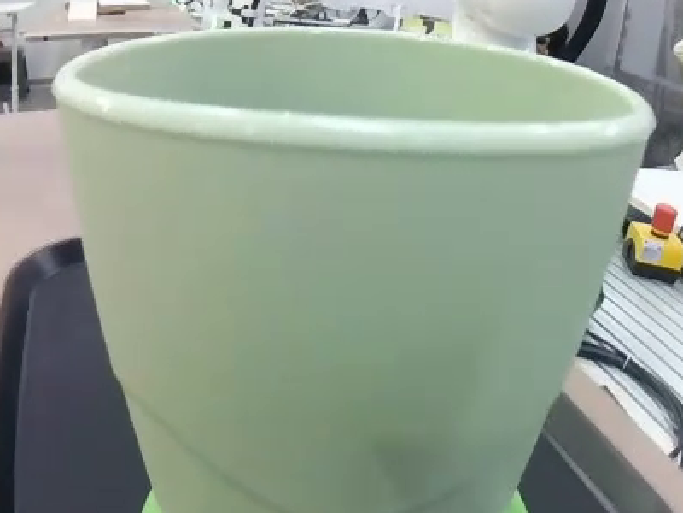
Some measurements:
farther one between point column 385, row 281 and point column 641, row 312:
point column 641, row 312
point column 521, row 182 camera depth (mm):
62
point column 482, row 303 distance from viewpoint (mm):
67
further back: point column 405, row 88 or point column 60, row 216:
point column 60, row 216
